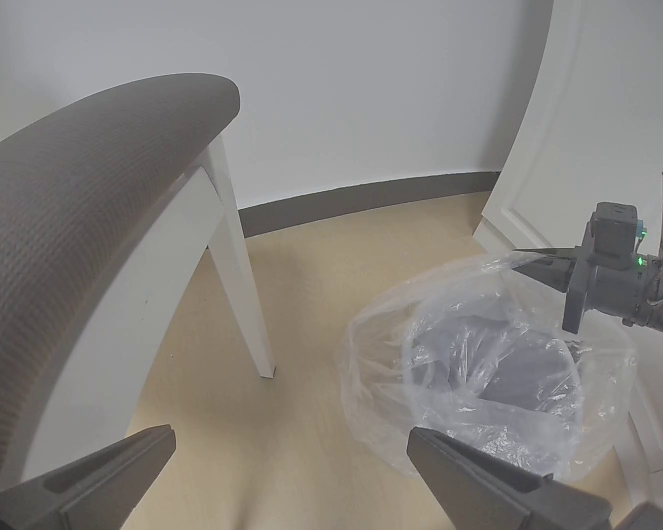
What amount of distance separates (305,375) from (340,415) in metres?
0.096

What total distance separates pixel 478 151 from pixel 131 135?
1.008m

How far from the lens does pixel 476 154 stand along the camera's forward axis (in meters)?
0.825

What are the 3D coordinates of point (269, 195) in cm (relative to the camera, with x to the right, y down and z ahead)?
(-15.1, -17.9, 63.3)

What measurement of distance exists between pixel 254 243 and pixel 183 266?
1.835ft

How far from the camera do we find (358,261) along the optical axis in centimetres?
65.2

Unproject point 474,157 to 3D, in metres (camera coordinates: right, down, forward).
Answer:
(0.498, -0.378, 0.831)

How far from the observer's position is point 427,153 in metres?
0.745

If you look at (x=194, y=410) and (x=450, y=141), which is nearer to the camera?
(x=194, y=410)

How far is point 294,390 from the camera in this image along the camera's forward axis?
416mm

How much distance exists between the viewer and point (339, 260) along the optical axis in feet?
2.130

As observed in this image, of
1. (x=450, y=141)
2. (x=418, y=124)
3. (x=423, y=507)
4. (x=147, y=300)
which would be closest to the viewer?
(x=147, y=300)

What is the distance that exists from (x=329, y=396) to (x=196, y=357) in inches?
10.53

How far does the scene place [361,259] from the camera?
65.7 cm

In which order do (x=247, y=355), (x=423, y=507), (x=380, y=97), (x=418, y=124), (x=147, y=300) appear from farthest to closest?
(x=418, y=124) → (x=380, y=97) → (x=247, y=355) → (x=423, y=507) → (x=147, y=300)

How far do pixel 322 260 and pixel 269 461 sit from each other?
0.456 meters

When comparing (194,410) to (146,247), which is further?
(194,410)

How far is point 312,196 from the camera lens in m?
0.685

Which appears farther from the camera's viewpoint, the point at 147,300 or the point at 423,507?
the point at 423,507

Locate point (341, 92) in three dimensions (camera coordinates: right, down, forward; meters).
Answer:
(0.034, -0.381, 0.526)

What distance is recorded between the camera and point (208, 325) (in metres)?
0.488

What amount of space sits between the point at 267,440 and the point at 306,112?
645 millimetres

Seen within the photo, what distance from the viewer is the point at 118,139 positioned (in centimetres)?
5.9
